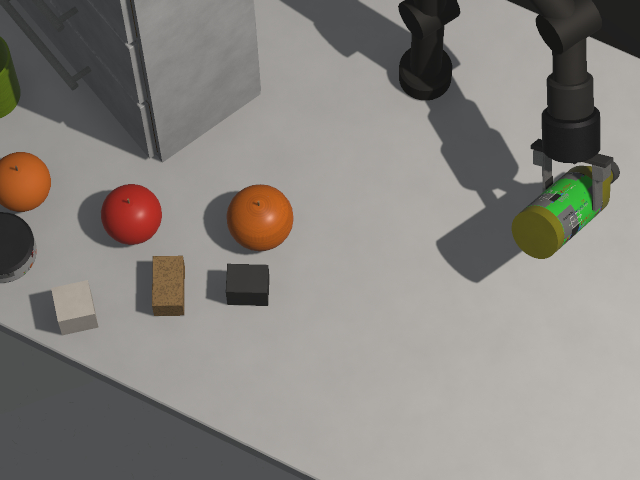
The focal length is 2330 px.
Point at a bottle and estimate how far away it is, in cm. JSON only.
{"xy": [559, 212], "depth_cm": 271.9}
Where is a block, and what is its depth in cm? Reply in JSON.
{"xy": [74, 307], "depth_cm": 283.7}
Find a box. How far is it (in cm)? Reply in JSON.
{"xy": [168, 286], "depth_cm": 285.8}
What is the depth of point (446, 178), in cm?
295.1
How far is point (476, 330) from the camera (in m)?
2.87
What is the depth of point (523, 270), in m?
2.90
